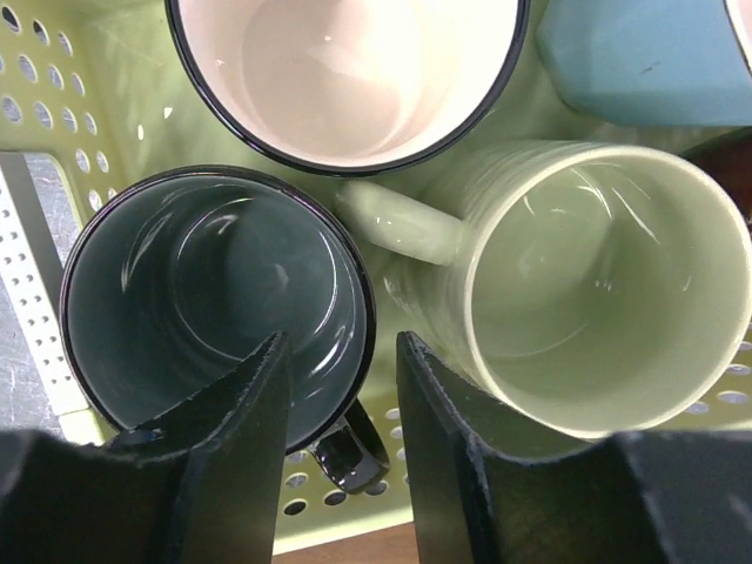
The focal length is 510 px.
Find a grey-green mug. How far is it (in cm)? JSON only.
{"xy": [214, 261], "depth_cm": 21.3}
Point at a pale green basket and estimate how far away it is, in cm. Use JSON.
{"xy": [79, 67], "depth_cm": 19.5}
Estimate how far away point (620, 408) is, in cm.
16.8
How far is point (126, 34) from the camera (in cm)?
20.3
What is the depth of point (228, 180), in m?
0.141
